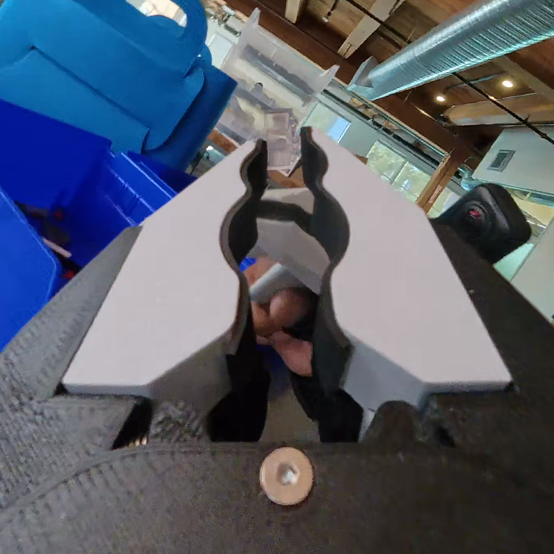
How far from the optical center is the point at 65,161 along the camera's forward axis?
1.589 feet

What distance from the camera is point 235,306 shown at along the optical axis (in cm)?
7.9

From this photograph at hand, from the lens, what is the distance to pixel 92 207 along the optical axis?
50.9 centimetres

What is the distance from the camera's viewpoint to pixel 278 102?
1.720 m

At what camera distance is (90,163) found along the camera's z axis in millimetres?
511

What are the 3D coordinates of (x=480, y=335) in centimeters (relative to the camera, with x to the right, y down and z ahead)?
(3.4, 0.8, 7.4)

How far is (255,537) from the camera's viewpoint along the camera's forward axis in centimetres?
5.3

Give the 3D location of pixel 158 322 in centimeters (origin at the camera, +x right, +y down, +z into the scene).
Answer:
(-2.0, 0.6, 7.7)

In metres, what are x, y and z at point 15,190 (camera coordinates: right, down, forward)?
(-0.283, -0.100, 0.463)

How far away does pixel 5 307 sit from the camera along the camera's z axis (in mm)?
253

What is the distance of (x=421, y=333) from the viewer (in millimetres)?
75

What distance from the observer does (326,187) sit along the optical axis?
0.338 ft
